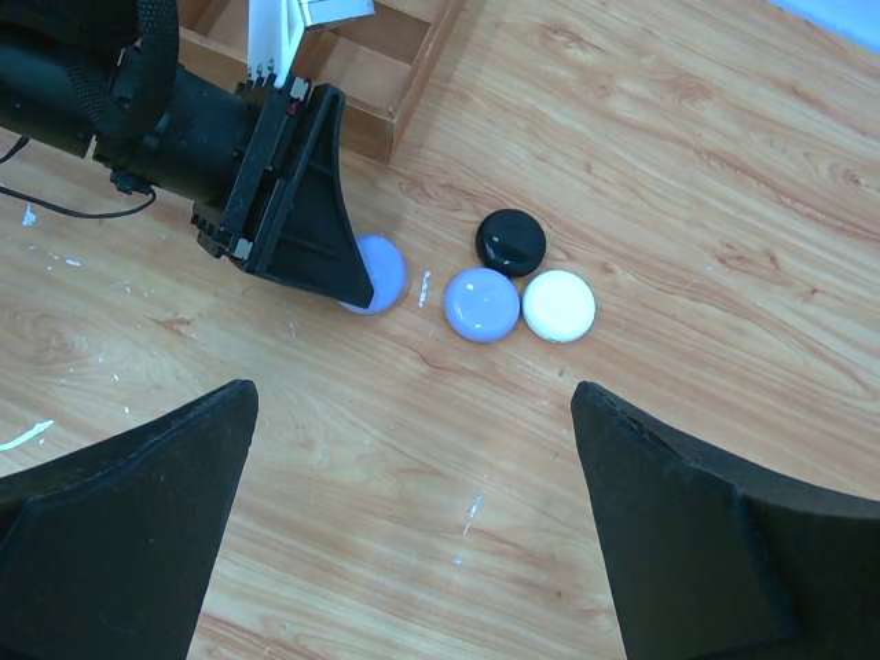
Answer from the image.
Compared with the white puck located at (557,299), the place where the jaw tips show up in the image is lower.
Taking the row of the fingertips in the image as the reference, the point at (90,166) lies above it.
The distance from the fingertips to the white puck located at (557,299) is 0.223 m.
